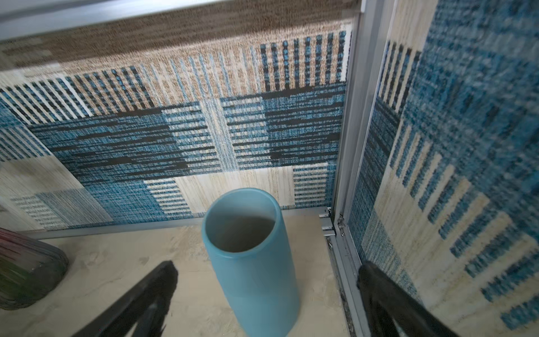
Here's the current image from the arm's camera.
Prompt: lateral offset of the blue vase from the end effector's fingertips. (Unit: centimetres)
Response: left: 1.7 centimetres

Prompt: find the forward offset of the blue vase from the fingertips along the tool axis
A) 5.3 centimetres B) 9.8 centimetres
Response: B

